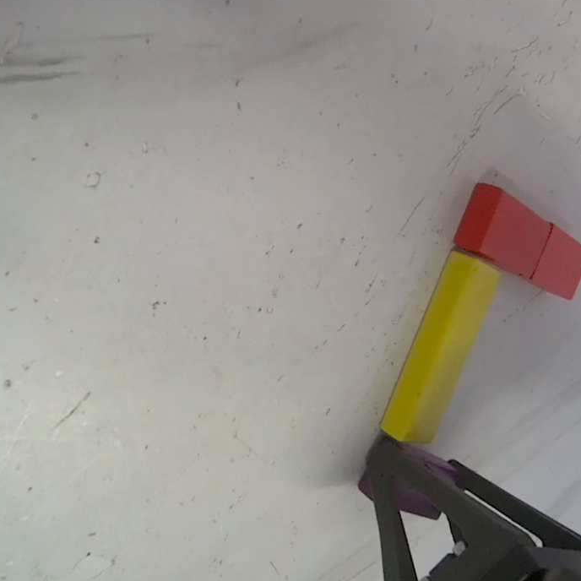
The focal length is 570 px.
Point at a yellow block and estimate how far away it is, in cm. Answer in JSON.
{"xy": [464, 290], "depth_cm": 26.6}
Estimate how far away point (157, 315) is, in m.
0.183
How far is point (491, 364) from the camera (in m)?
0.335
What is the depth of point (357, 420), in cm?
26.8
